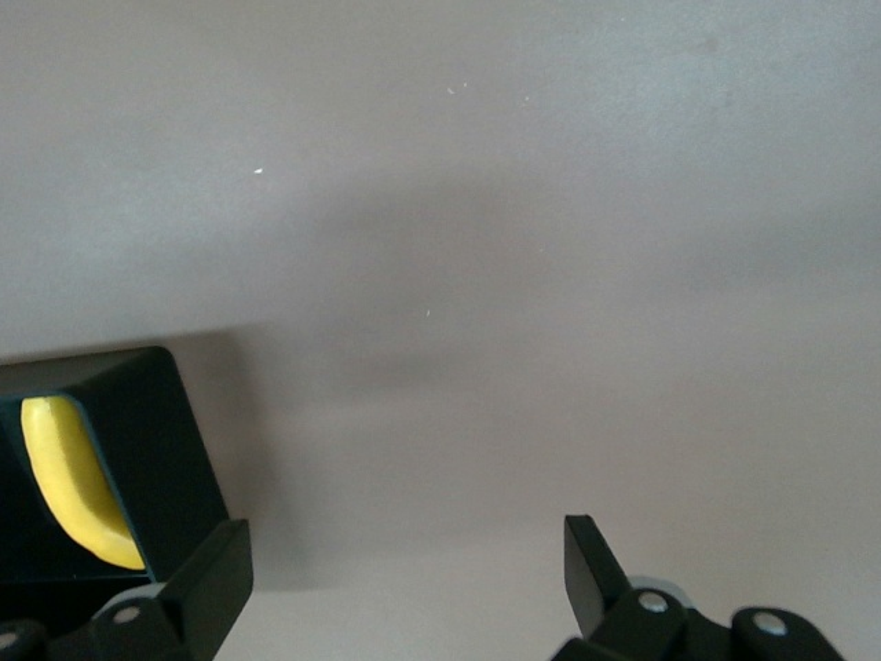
<question>If the goal is to get the shallow glossy black plastic tray located at <165, 441> nearer the photo's vertical midline, should I tap its left or right side?</question>
<answer>left</answer>
<question>If the shallow glossy black plastic tray located at <165, 441> were pushed to the right in the image, would it end up nearer the photo's centre?</question>
<answer>yes</answer>
<question>Which side of centre would the long curved yellow banana located at <72, 486> appear on in a copy of this photo wrongly mirrored left-to-right twice, right or left?</question>
<answer>left</answer>
